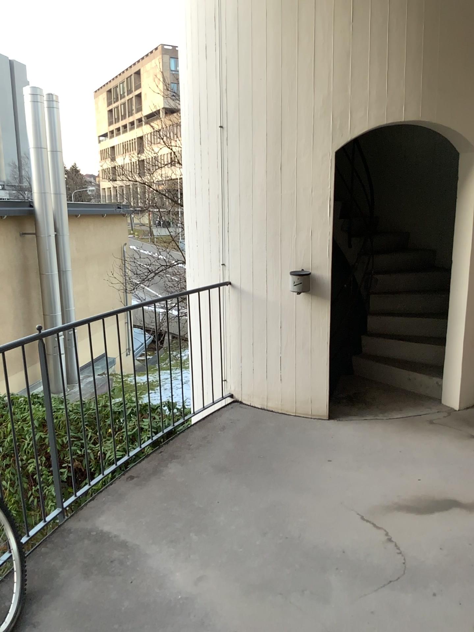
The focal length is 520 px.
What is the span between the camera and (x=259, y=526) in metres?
2.68

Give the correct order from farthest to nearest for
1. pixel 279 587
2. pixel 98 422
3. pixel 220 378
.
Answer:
pixel 220 378, pixel 98 422, pixel 279 587

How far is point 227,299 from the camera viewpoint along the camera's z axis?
4332 millimetres

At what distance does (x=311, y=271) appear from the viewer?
3.87m

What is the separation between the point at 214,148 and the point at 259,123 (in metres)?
0.49

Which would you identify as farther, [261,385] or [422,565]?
[261,385]

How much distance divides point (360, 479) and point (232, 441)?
928 millimetres

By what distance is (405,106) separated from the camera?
11.8 ft

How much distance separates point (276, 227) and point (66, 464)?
2.19 meters

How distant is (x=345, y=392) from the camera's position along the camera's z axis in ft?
15.2

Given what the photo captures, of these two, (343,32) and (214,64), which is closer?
(343,32)

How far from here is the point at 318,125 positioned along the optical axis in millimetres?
3656

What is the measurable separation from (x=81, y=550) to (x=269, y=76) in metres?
3.23

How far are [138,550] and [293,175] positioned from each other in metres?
2.64

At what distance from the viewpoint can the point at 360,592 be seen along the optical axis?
7.27 feet

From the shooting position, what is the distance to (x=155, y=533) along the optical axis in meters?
2.62

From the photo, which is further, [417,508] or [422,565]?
[417,508]

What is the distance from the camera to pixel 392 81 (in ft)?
11.7

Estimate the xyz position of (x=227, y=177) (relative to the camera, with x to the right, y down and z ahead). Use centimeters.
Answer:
(-7, -104, 413)

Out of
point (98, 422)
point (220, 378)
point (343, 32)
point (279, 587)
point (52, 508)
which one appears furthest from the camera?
point (220, 378)

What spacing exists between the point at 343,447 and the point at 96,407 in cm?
167

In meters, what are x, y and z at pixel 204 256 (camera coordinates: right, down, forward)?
(-0.26, -0.44, 4.43)

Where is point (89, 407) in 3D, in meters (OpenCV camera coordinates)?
(-0.84, 0.56, 3.00)
